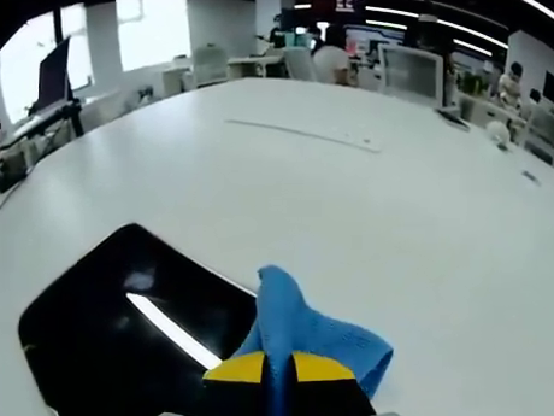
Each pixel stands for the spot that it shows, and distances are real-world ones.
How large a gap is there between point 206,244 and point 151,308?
0.071 m

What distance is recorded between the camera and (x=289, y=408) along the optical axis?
2.89 inches

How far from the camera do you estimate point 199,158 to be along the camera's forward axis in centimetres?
33.6

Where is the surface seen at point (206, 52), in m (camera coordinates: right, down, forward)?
(-0.961, -2.269, 3.075)

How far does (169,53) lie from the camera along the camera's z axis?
4.284 m

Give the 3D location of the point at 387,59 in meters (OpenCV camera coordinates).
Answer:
(0.724, -0.996, 1.362)

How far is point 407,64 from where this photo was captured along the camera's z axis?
1.281 meters

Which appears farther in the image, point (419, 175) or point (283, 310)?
point (419, 175)

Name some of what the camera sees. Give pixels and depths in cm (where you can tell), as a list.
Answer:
- cloth (311,330): 11.2 cm
- mirror (124,343)

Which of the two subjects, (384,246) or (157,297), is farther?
(384,246)

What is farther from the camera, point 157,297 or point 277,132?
point 277,132

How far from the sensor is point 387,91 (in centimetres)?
151.9

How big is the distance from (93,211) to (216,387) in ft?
0.885

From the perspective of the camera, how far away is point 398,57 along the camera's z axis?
1.293 metres

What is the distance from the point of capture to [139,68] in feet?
12.923

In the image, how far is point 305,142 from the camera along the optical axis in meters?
0.379

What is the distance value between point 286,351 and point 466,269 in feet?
0.587

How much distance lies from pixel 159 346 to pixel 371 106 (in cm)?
71.6
